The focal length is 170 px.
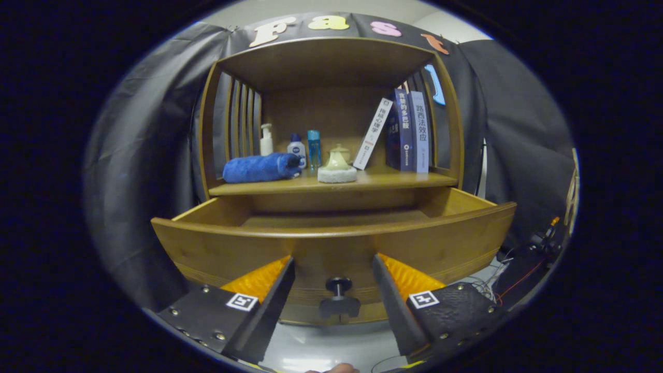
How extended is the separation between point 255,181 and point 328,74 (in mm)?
449

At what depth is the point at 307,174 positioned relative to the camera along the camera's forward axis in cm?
42.4

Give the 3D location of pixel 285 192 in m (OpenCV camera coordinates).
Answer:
(-0.089, -0.002, 0.293)

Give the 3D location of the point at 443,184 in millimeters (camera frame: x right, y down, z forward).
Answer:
(218, -21, 295)

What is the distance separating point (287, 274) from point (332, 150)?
0.47 metres

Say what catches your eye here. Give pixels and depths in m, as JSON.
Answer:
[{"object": "open drawer", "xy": [334, 243], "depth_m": 0.140}]

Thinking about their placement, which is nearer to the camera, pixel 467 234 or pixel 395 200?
pixel 467 234

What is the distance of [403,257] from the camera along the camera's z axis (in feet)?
0.49

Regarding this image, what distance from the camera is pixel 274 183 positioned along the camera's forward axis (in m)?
0.34

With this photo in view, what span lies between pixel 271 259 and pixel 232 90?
495 millimetres

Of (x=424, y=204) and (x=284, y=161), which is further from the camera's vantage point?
(x=424, y=204)

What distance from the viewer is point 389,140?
0.50 metres

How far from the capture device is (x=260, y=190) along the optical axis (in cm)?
29.4

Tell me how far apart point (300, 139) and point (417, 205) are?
44.5 centimetres

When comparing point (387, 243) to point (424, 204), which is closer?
point (387, 243)

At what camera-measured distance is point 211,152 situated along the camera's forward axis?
0.29 m

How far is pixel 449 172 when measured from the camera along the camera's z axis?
0.31 m

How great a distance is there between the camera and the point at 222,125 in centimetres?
59.1
